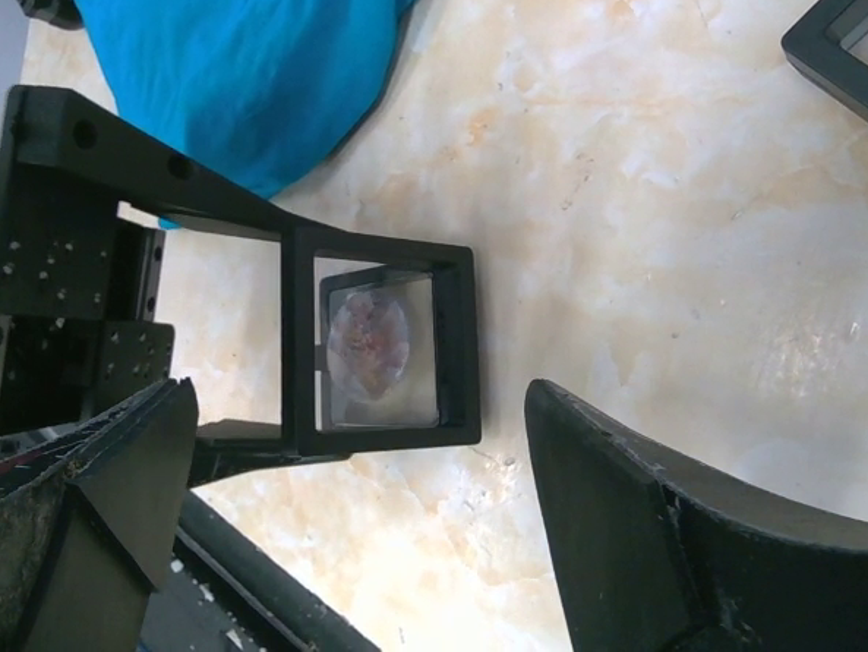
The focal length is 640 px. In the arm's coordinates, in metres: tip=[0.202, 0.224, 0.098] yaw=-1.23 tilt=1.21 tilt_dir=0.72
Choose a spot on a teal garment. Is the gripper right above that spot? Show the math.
Teal garment: at (245, 35)
Spot straight below the gripper: (543, 401)
Offset right in the image ≈ -0.096 m
Offset up in the image ≈ 0.151 m
Image right, in the arm's axes = (cos(yaw), sin(yaw)) = (cos(-1.23), sin(-1.23)) = (0.334, -0.942)
Image up, in the arm's axes = (-sin(yaw), cos(yaw)) = (0.942, 0.334)
Move = offset right × image right + offset up × image up = -0.096 × (0.334, -0.942) + 0.151 × (0.942, 0.334) = (0.110, 0.141) m
New position = tip + move = (0.202, 0.224) + (0.110, 0.141) = (0.312, 0.365) m
Length of the move = √(0.110² + 0.141²) = 0.179 m
Lined up (within 0.02 m)? 0.179 ≥ 0.02, so no
